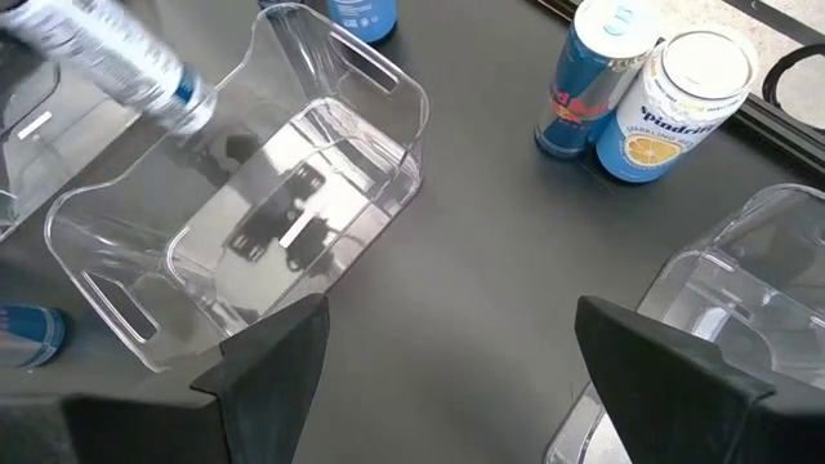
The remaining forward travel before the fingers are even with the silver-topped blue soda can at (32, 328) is 20.6 cm.
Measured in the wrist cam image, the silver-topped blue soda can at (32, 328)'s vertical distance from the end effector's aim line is 14.3 cm down.
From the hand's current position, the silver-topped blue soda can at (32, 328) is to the left.
